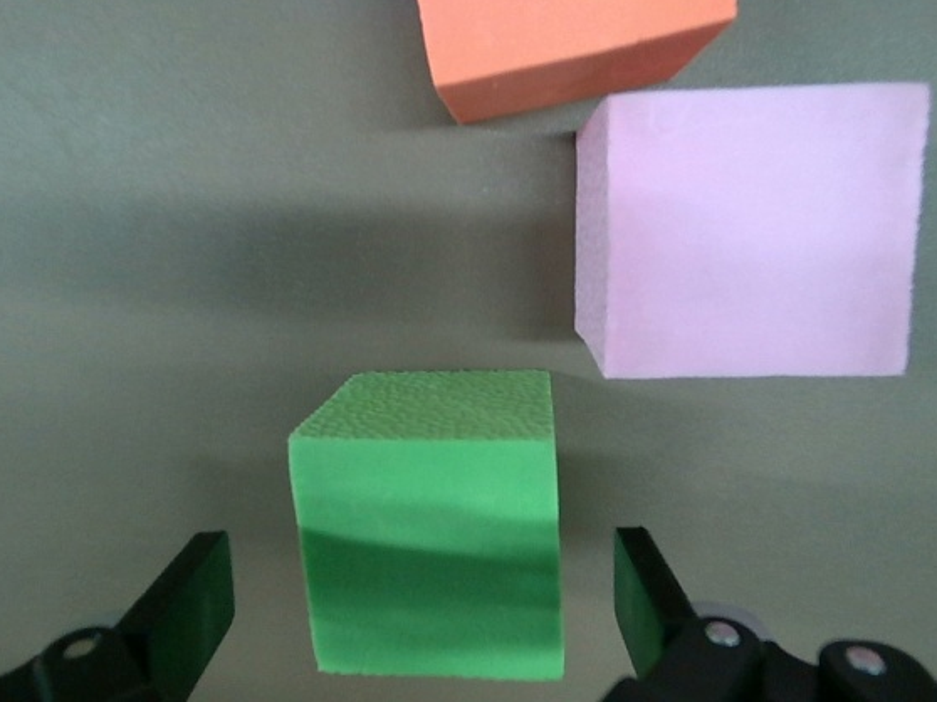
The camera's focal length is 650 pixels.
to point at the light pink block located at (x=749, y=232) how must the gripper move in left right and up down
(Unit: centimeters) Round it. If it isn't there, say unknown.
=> Right by 7 centimetres, up by 8 centimetres
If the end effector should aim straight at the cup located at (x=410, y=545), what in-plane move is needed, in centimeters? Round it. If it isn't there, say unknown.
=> unknown
